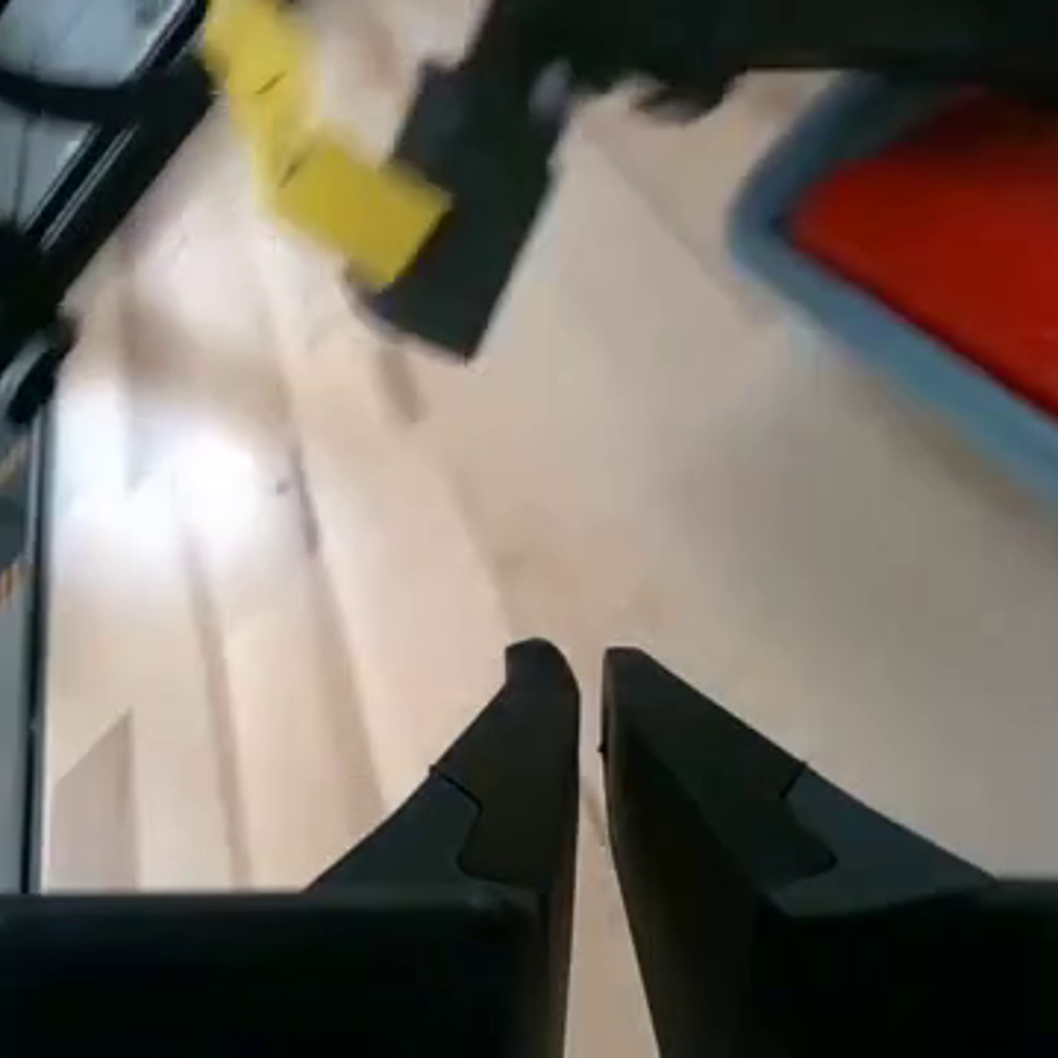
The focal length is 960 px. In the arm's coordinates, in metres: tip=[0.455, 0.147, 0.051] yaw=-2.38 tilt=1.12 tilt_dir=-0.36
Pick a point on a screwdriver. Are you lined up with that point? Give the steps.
Screwdriver: at (1003, 224)
Spot straight below the gripper: (822, 804)
Error right in the picture: about 0.054 m
Error up in the picture: about 0.066 m
Picture right, in the arm's axes = (cos(yaw), sin(yaw)) = (cos(-2.38), sin(-2.38)) = (-0.724, -0.690)
Picture up, in the arm's axes = (-sin(yaw), cos(yaw)) = (0.690, -0.724)
Move = error right * picture right + error up * picture up = 0.054 * (-0.724, -0.690) + 0.066 * (0.690, -0.724) = (0.006, -0.085) m
Goal = tip + move = (0.455, 0.147) + (0.006, -0.085) = (0.461, 0.062) m
Length of the move = sqrt(0.006^2 + (-0.085)^2) = 0.085 m
Lined up (within 0.02 m)? 0.085 >= 0.02, so no
